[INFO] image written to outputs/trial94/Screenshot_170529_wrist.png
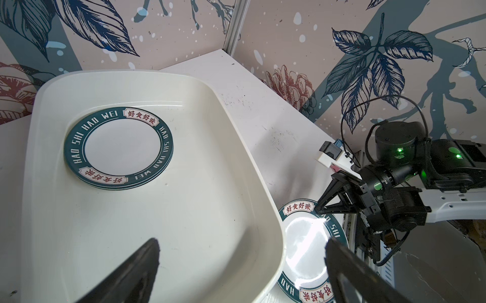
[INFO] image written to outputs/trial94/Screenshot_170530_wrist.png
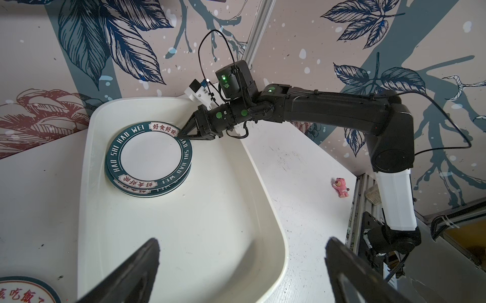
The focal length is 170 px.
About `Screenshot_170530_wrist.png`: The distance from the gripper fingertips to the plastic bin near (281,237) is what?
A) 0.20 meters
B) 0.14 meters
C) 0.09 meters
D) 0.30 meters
D)
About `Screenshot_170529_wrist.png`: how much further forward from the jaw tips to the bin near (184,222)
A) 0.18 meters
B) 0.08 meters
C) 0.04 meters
A)
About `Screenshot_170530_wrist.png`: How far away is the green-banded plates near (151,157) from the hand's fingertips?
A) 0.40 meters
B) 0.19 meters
A)
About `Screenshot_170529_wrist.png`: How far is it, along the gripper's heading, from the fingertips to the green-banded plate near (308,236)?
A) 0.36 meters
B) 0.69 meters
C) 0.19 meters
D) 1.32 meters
C)
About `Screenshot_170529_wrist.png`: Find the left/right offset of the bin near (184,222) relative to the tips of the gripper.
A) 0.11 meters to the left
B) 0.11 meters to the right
A)
